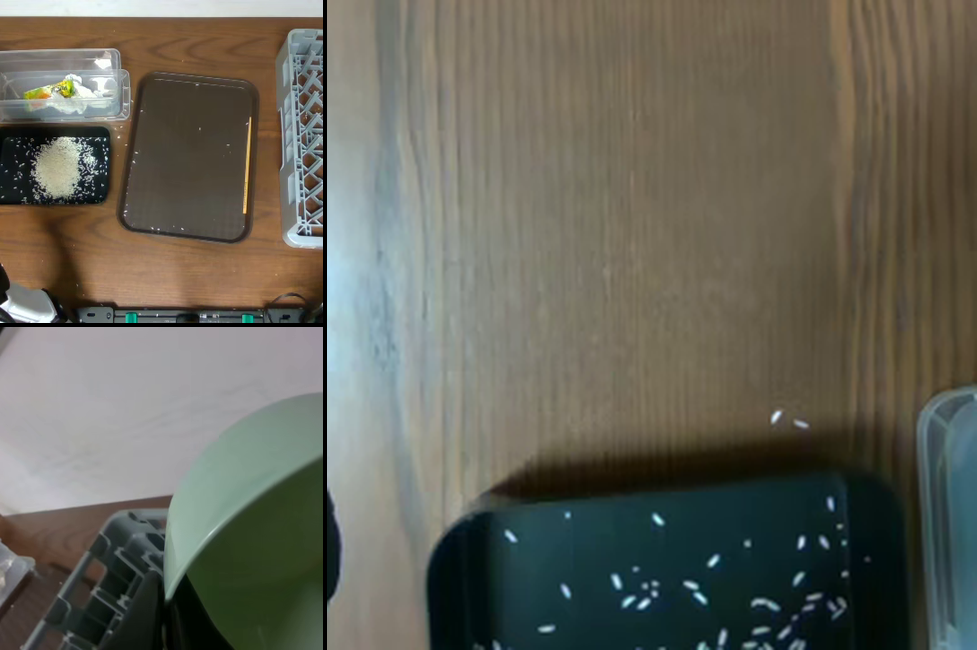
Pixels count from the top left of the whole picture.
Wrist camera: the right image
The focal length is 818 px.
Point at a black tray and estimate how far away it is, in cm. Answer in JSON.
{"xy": [546, 571], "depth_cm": 34.0}
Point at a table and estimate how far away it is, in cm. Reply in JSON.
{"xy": [639, 69], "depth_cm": 35.3}
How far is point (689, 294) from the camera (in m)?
0.358
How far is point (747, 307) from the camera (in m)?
0.363
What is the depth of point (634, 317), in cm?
35.3
